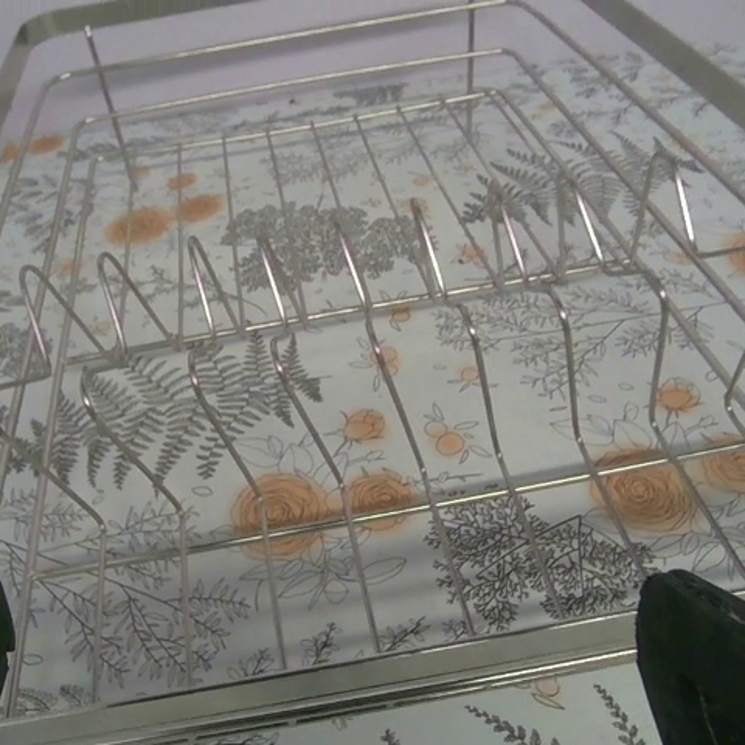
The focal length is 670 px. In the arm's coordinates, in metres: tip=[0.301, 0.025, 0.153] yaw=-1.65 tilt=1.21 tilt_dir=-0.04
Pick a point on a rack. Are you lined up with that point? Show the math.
Rack: at (250, 309)
Where the gripper would land if it went straight down: (339, 709)
Gap right in the picture ≈ -0.050 m
Gap up in the picture ≈ 0.238 m
Picture right, in the arm's axes = (cos(yaw), sin(yaw)) = (cos(-1.65), sin(-1.65)) = (-0.079, -0.997)
Picture up, in the arm's axes = (-sin(yaw), cos(yaw)) = (0.997, -0.079)
Move = gap right × picture right + gap up × picture up = -0.050 × (-0.079, -0.997) + 0.238 × (0.997, -0.079) = (0.241, 0.031) m
Target = tip + move = (0.301, 0.025) + (0.241, 0.031) = (0.542, 0.056) m
Distance to move = √(0.241² + 0.031²) = 0.243 m
Lined up (within 0.02 m)? 0.243 ≥ 0.02, so no
